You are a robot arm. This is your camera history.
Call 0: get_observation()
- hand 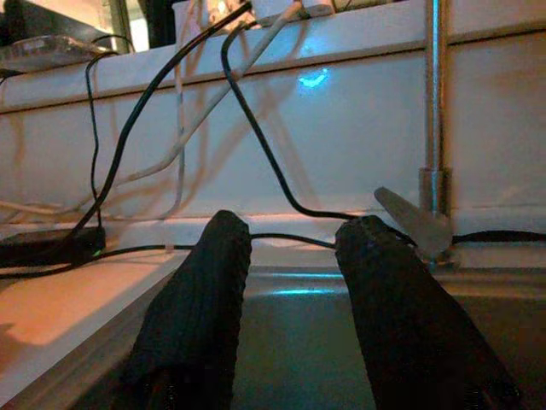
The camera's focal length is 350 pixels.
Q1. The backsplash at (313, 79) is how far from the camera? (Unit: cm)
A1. About 34.8 centimeters.

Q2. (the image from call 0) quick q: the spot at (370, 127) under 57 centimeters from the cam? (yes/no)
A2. yes

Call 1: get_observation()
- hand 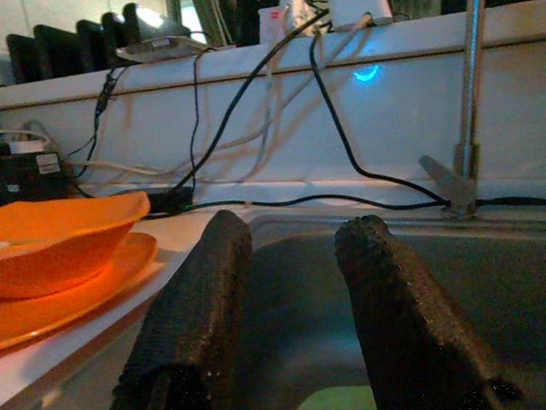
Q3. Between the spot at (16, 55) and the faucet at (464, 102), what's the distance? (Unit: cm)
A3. It comes to 82.4 centimeters.

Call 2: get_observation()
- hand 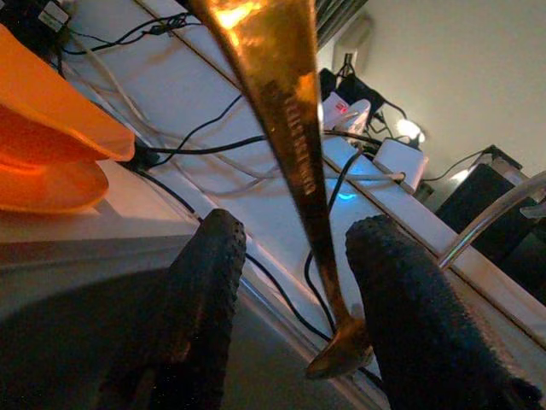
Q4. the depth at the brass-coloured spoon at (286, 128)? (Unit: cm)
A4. The brass-coloured spoon at (286, 128) sits about 6.3 centimeters away.

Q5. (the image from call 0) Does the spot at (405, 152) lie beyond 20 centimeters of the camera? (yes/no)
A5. yes

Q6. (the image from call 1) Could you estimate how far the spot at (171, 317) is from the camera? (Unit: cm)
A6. Somewhere near 6.1 centimeters.

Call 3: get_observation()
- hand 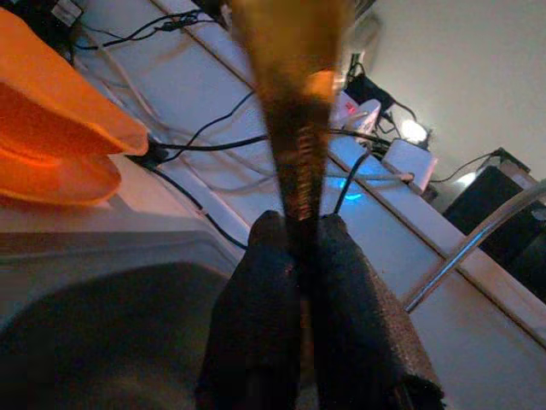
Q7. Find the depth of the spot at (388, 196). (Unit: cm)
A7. Its depth is about 47.6 centimeters.

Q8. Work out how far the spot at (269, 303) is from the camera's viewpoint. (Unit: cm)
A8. Looks like 6.1 centimeters.

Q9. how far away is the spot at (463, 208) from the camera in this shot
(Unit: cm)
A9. The depth is 55.0 centimeters.

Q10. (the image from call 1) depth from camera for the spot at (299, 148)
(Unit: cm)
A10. 51.0 centimeters from the camera.

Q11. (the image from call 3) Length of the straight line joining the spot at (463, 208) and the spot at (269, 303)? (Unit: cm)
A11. About 57.7 centimeters apart.

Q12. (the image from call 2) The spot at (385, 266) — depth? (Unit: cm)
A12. About 8.0 centimeters from the camera.

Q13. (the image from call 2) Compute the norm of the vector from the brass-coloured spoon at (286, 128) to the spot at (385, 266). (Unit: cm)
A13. Straight line: 4.1 centimeters.

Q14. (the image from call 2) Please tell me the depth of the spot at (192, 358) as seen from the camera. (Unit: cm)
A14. It's about 6.0 centimeters away.

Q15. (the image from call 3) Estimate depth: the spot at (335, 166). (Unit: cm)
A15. Roughly 50.7 centimeters.

